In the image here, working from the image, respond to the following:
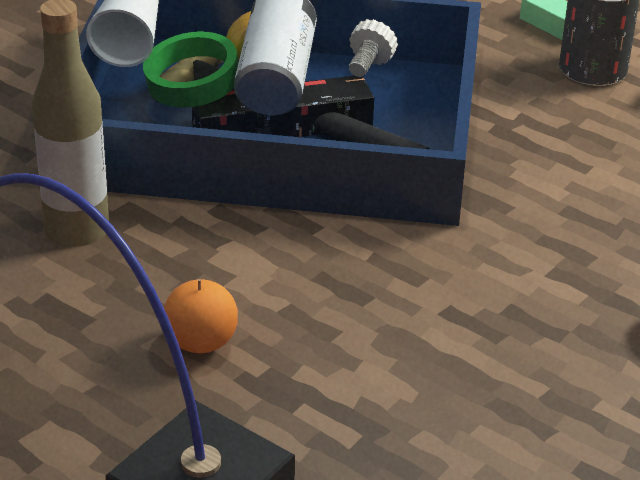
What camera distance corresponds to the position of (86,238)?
1.45 meters

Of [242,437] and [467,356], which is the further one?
[467,356]

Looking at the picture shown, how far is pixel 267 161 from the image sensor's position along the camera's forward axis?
147.4cm

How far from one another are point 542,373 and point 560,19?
1.859ft

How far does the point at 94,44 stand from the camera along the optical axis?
1.60 metres

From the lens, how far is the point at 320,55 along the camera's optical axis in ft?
5.67

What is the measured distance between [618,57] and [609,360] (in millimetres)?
448

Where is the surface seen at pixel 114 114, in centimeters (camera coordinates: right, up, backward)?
(-21.0, 12.8, -162.2)

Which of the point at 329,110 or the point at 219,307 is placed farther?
the point at 329,110

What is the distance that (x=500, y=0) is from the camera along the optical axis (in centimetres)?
184.2

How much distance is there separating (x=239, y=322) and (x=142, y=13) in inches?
14.77

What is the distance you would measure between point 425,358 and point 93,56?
20.30 inches

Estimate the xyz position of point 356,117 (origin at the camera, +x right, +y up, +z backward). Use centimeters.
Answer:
(3.7, 12.4, -160.1)

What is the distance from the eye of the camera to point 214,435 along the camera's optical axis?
47.14 inches

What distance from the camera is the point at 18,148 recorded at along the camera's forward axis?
157.4 cm

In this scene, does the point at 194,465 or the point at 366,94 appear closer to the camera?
the point at 194,465

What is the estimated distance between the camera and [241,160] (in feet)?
4.85
